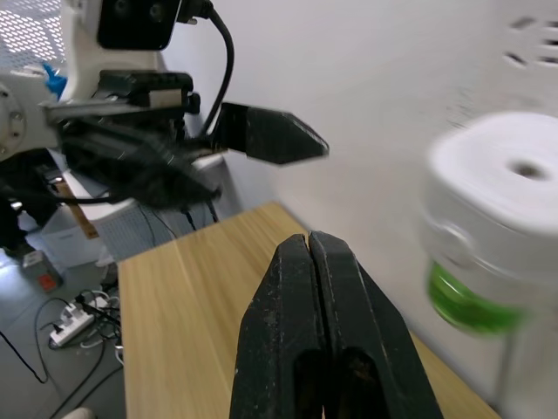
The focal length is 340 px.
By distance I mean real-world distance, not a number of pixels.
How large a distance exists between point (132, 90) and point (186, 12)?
0.158ft

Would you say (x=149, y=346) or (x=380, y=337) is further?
(x=149, y=346)

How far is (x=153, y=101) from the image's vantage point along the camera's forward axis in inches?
6.97

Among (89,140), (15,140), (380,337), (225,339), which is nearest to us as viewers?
(380,337)

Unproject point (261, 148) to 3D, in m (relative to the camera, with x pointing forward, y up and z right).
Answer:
(0.188, 0.032, -0.009)

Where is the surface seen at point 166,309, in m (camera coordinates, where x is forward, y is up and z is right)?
(0.477, -0.144, -0.156)

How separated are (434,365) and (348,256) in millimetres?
322

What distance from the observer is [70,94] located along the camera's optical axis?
0.173 meters

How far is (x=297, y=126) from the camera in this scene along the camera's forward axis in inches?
6.70

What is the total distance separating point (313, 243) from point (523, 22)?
165 mm

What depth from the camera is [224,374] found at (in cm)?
37.3

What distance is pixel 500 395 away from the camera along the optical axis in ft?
0.969

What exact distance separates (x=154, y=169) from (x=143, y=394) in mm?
350

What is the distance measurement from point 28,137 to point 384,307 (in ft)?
0.783

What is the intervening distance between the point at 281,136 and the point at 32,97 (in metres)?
0.165

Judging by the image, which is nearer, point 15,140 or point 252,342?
point 252,342

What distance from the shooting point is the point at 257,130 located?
184mm

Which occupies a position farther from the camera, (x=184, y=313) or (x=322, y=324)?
(x=184, y=313)

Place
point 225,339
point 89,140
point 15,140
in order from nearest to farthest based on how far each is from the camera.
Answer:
point 89,140, point 15,140, point 225,339

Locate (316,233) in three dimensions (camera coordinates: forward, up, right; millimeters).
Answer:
(91, -7, 10)

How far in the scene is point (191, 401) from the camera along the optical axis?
13.95 inches

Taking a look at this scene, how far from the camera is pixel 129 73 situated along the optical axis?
174 mm

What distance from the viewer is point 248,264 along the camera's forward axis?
20.66 inches
